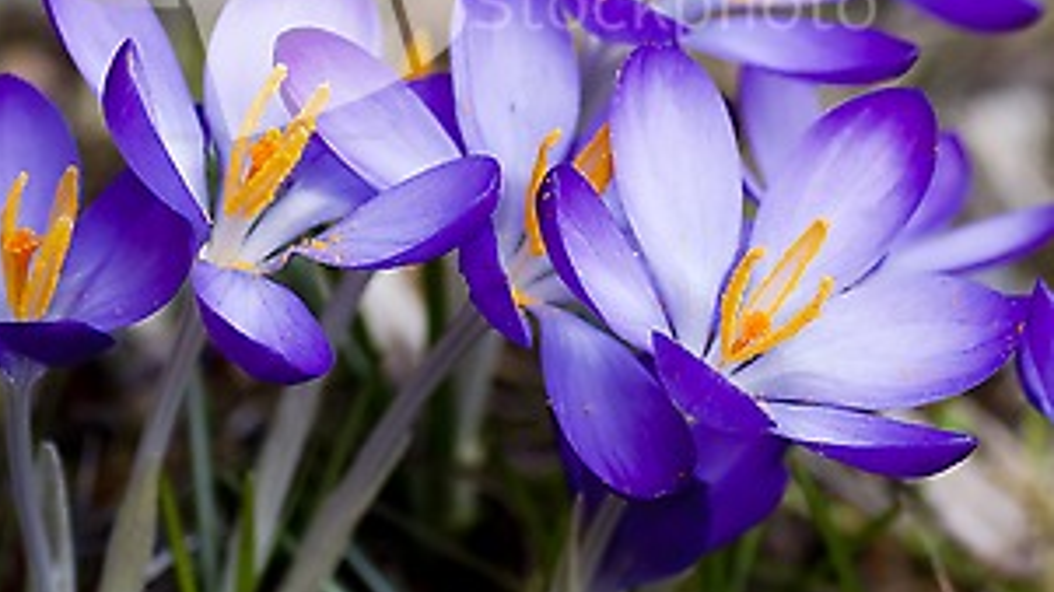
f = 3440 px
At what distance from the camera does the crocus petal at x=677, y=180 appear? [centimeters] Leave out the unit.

33.8

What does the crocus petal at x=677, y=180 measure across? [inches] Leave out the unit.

0.5

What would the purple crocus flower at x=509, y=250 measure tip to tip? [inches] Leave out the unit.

2.0

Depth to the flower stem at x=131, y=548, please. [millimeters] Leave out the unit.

344

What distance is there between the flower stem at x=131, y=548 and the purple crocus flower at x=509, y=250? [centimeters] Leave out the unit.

4.9

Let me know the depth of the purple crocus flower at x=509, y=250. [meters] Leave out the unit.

0.339

